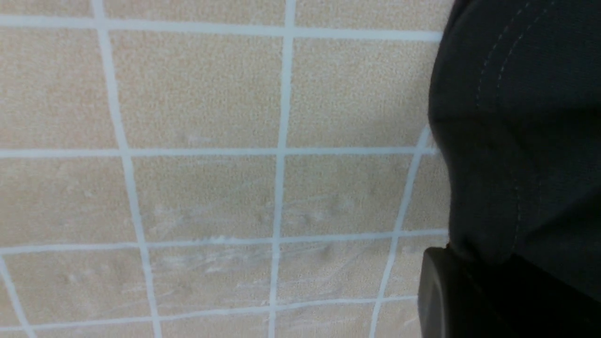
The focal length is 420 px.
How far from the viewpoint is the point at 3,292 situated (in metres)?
0.155

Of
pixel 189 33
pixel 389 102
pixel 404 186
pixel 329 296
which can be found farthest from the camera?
pixel 329 296

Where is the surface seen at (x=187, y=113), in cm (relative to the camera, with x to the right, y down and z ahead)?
(-3.4, -1.8, 12.6)

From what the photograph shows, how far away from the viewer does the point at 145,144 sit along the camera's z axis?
130mm

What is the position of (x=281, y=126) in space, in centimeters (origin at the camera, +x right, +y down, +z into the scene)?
(-0.7, -1.5, 13.3)

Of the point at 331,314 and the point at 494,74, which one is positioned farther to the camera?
the point at 331,314

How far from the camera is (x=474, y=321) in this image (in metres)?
0.080

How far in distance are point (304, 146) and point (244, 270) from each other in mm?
61

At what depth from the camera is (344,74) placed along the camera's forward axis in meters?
0.127

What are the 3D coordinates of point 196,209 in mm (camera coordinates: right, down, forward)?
(-37, 12, 147)

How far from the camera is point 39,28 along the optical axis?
107 millimetres

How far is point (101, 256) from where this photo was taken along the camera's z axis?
0.152m

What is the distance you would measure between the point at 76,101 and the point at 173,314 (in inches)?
3.84

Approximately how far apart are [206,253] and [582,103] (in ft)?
0.432

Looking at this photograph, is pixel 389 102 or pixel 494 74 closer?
pixel 494 74

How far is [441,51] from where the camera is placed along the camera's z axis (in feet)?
0.398

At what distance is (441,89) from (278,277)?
9.8 cm

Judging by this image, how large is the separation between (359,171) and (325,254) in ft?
0.135

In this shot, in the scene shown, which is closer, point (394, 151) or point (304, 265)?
point (394, 151)

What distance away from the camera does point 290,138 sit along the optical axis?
13.6 cm

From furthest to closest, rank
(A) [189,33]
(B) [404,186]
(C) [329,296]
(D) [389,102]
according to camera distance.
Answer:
(C) [329,296] > (B) [404,186] > (D) [389,102] > (A) [189,33]

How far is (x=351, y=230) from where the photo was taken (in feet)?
0.542
